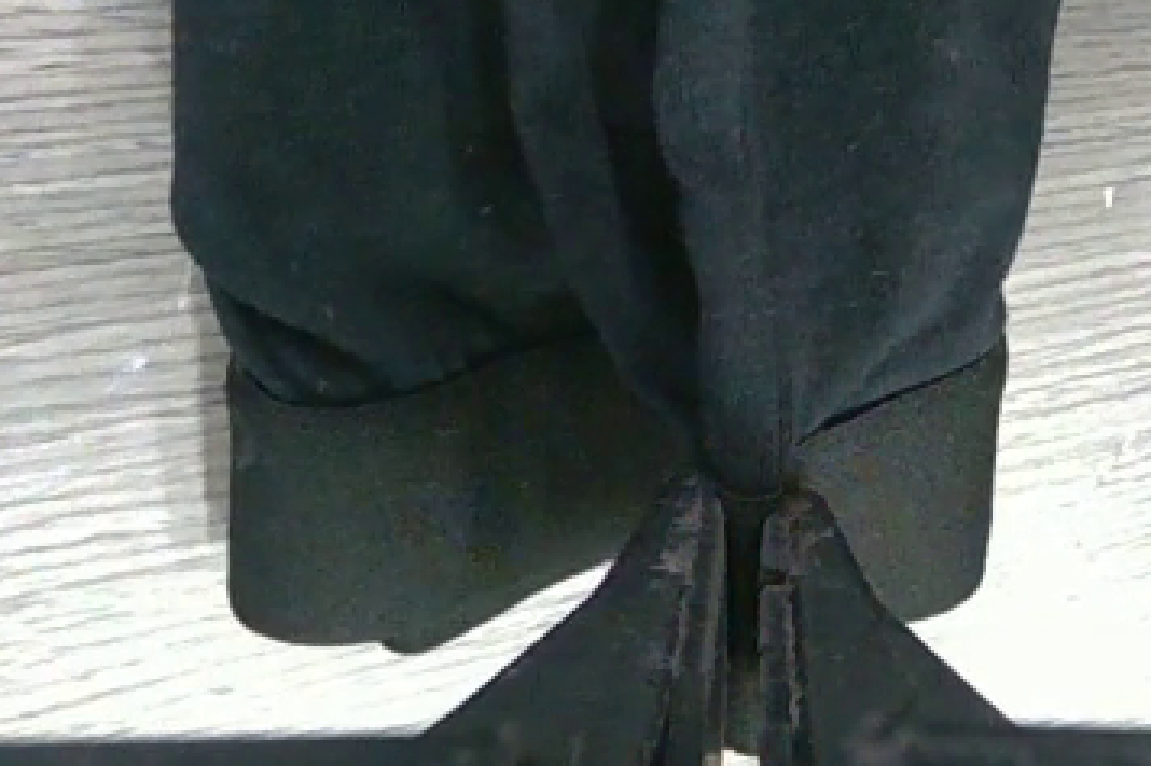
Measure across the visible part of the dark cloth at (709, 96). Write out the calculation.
Actual size ~ 9.5 cm
Edge pixels: (176, 96), (1042, 96)
Size in pixels = 1042 - 176 = 866 px
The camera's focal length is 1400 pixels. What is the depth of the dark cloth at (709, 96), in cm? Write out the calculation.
Depth = focal length * actual size / size in pixels = 1400 * 9.5 / 866 = 15.4 cm
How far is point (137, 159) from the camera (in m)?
0.15
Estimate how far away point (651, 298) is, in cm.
14.4
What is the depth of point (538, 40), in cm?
14.3
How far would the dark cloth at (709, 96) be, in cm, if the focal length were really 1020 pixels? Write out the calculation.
Depth = focal length * actual size / size in pixels = 1020 * 9.5 / 866 = 11.2 cm
